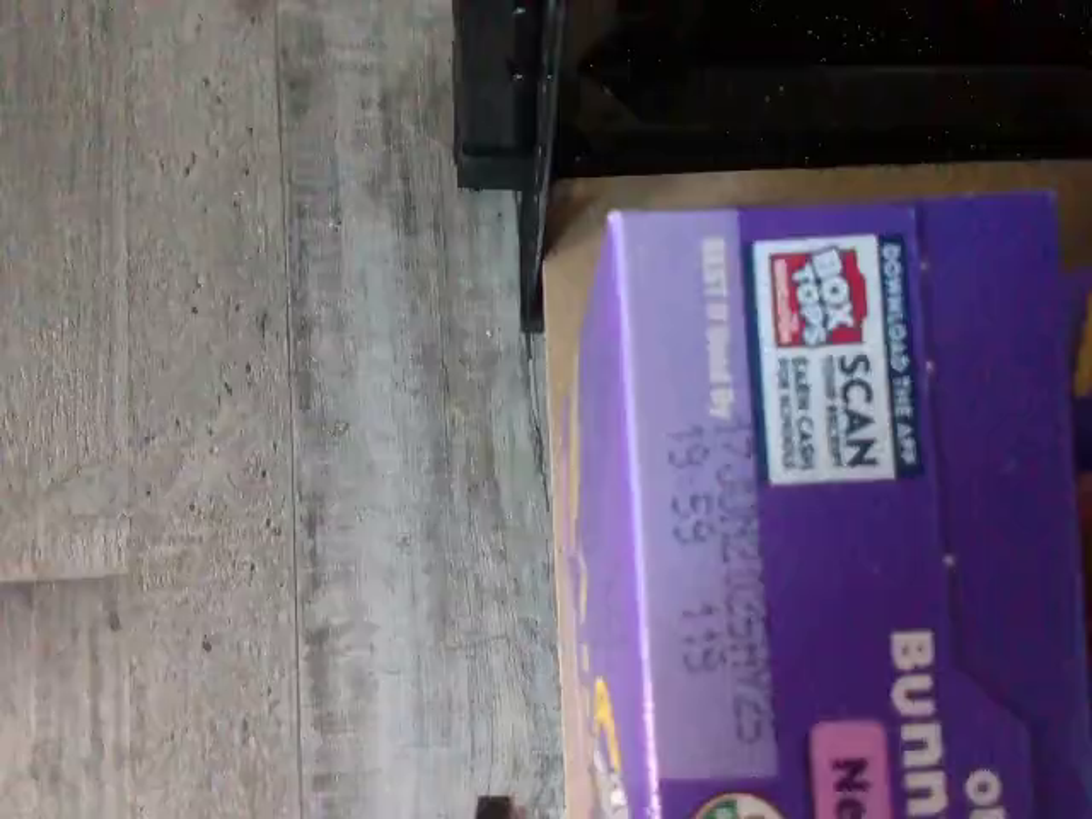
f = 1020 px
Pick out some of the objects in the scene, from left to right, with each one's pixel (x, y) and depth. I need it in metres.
1. black plastic crate: [550, 91]; 0.207 m
2. purple snack box: [821, 545]; 0.101 m

